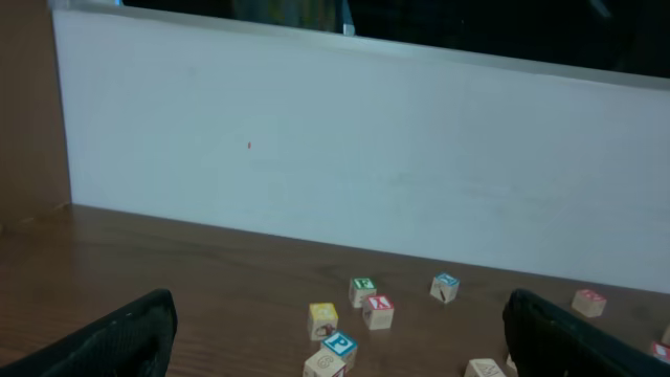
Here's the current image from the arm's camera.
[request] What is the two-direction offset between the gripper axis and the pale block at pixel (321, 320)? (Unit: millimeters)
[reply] 18 to the left / 240 down
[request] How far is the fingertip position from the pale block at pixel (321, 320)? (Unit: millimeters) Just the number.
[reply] 324
